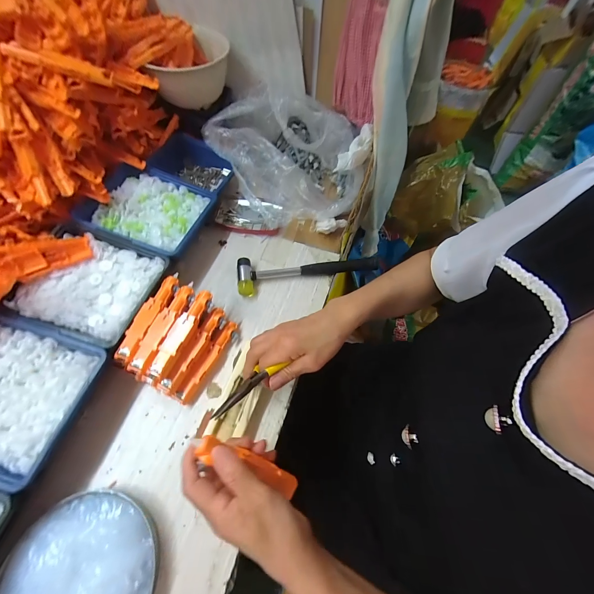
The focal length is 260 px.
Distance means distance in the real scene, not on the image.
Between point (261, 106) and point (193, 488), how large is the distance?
22.25 inches

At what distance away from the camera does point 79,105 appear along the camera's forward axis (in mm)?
402

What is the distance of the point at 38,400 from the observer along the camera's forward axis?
0.966 feet

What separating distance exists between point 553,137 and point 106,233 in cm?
191.7

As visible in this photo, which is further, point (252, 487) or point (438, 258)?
point (438, 258)

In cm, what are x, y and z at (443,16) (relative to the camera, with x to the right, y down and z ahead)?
(19.1, -36.4, 34.2)

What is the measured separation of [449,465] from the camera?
1.036 feet

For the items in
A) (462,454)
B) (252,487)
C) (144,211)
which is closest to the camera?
(252,487)

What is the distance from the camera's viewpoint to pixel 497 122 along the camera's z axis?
1776 mm

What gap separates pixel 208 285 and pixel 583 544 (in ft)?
1.652

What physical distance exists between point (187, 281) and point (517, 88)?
2.347m

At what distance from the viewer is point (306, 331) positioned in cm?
27.6

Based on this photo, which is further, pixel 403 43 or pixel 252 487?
pixel 403 43

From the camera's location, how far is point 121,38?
41.5 centimetres

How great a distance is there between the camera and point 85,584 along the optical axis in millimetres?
242

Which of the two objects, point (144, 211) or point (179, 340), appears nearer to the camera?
point (179, 340)

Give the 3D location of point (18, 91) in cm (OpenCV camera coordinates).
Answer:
(-36.4, -26.9, 34.4)

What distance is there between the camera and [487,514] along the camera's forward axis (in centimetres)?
27.6

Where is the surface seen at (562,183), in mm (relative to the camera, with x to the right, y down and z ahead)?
(193, -83, 192)

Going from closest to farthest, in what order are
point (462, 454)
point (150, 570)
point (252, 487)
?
point (252, 487), point (150, 570), point (462, 454)

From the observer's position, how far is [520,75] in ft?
5.219

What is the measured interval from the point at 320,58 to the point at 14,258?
0.624m

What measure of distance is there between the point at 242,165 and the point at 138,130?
190 millimetres
